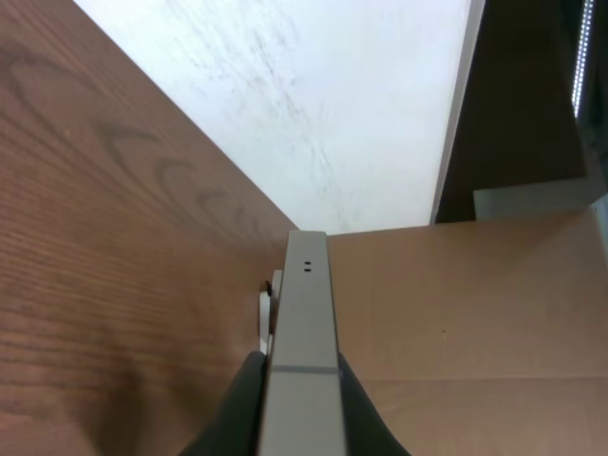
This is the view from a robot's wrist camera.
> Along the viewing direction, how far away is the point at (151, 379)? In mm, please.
Seen from the camera, the point at (151, 379) lies at a depth of 433 mm.
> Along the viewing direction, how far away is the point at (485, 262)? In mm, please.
Seen from the camera, the point at (485, 262) lies at a depth of 1095 mm.
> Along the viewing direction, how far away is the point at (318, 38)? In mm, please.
Seen from the camera, the point at (318, 38) lies at a depth of 431 mm.
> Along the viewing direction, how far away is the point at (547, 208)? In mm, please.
Seen from the camera, the point at (547, 208) lies at a depth of 1098 mm.
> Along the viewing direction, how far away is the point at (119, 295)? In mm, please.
Seen from the camera, the point at (119, 295) lies at a depth of 395 mm.
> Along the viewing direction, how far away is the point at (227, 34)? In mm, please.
Seen from the camera, the point at (227, 34) lies at a depth of 418 mm.
